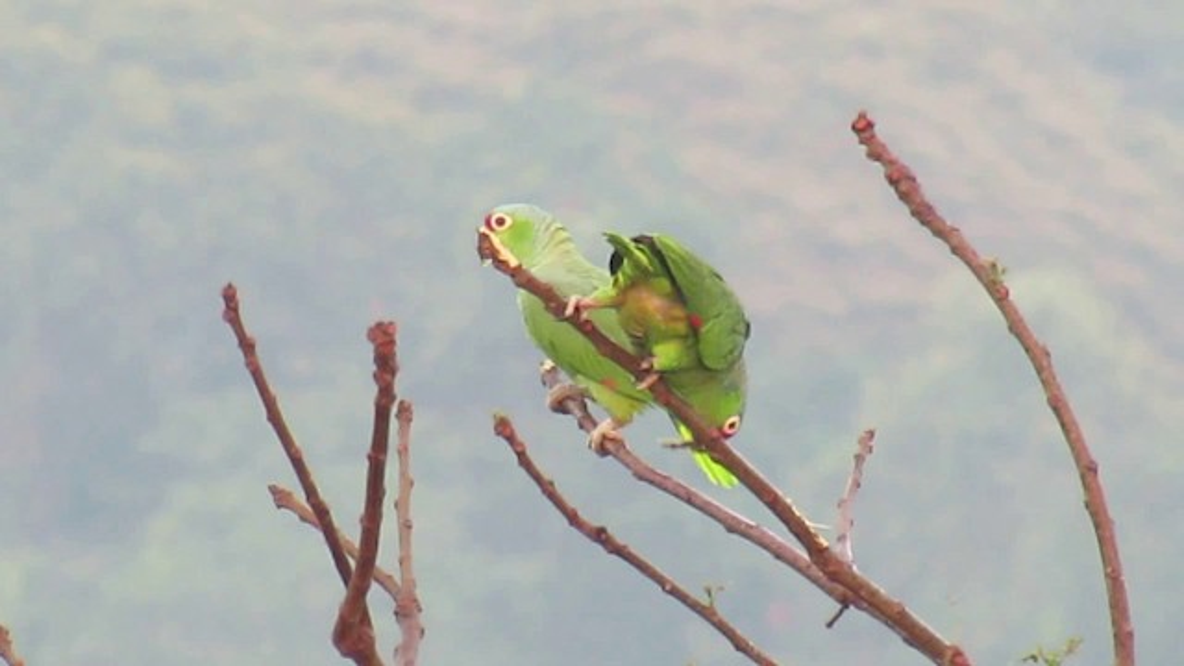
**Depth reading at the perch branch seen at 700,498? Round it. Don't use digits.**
two hundred forty-one centimetres

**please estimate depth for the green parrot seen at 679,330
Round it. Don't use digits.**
two hundred seventy-eight centimetres

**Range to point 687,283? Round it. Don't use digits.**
two hundred seventy-three centimetres

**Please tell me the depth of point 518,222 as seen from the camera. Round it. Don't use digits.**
three hundred thirty-two centimetres

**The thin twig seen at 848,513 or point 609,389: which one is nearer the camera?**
the thin twig seen at 848,513

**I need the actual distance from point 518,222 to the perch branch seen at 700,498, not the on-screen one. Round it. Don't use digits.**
ninety-seven centimetres

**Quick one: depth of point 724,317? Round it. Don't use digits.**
two hundred seventy-six centimetres

